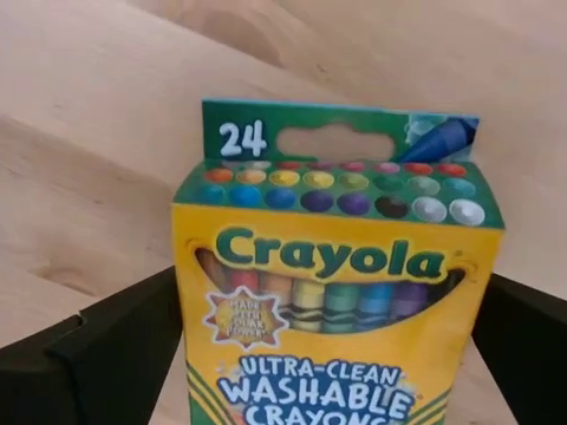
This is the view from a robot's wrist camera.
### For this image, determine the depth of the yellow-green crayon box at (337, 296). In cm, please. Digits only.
9.1

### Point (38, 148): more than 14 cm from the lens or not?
No.

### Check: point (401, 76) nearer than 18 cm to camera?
Yes.

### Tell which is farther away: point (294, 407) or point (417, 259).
point (294, 407)

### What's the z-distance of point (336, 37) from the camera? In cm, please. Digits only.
8.8

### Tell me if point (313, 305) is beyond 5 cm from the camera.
Yes.

